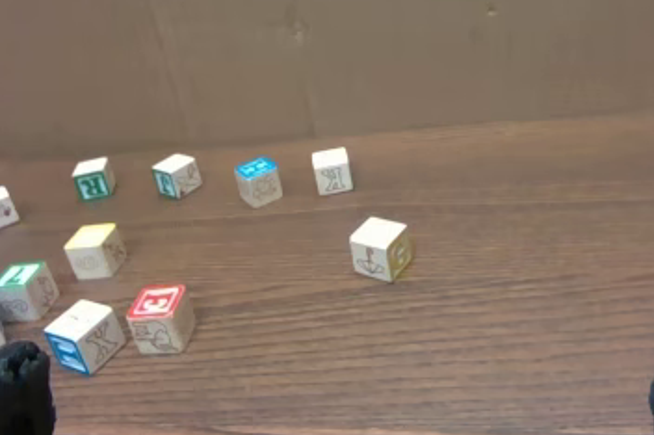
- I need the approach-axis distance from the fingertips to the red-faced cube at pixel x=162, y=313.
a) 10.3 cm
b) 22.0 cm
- b
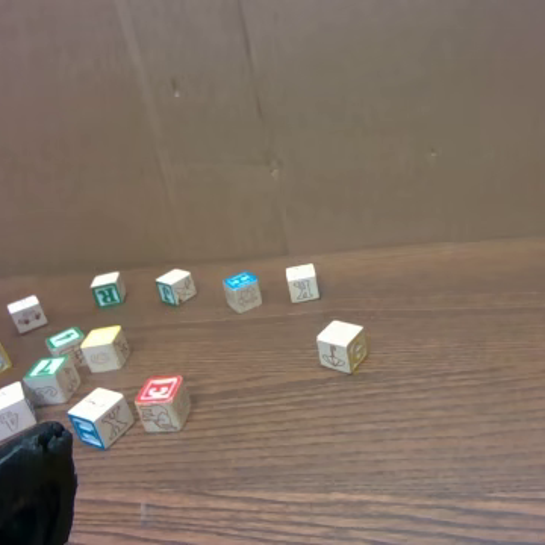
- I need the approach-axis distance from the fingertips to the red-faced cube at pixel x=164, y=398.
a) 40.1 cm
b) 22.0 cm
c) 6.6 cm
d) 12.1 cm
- b
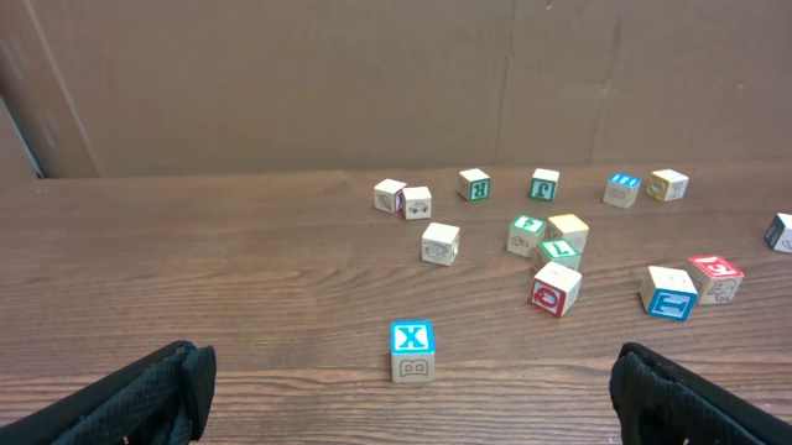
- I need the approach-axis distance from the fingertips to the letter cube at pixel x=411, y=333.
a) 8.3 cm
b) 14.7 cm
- b
